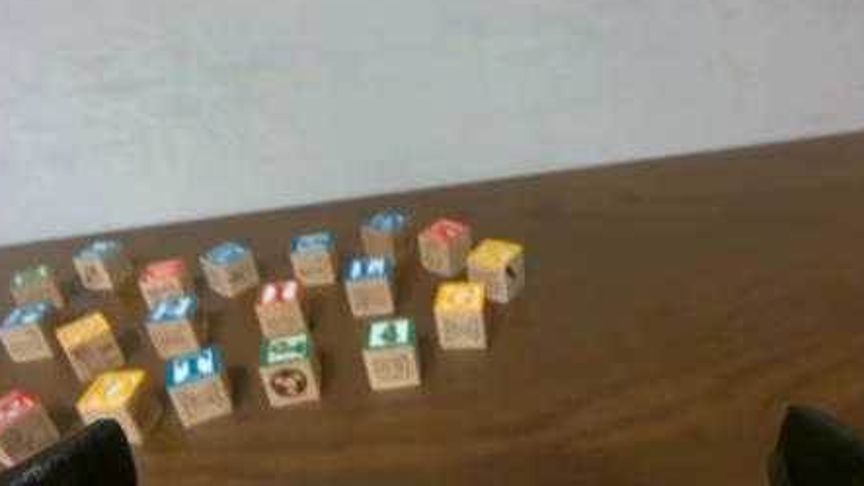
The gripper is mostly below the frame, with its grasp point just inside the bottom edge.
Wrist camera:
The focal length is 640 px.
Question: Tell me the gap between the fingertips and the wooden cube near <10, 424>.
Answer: 13.9 inches.

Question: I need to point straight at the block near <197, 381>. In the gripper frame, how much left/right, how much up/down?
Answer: Left by 5.5 inches / down by 5.9 inches.

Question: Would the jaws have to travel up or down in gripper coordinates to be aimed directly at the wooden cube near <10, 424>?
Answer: Down.

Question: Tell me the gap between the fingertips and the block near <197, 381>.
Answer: 11.9 inches.

